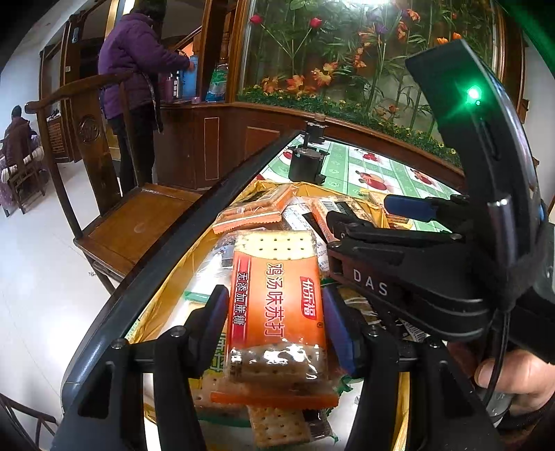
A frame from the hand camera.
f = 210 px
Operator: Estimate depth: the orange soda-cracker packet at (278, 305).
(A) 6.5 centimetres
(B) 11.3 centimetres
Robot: (B) 11.3 centimetres
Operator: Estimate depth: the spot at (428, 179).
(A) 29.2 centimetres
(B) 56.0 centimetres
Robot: (B) 56.0 centimetres
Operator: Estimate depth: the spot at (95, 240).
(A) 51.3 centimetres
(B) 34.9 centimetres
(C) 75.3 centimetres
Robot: (A) 51.3 centimetres
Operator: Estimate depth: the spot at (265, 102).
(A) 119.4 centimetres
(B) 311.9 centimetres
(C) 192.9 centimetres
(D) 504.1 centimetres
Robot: (A) 119.4 centimetres
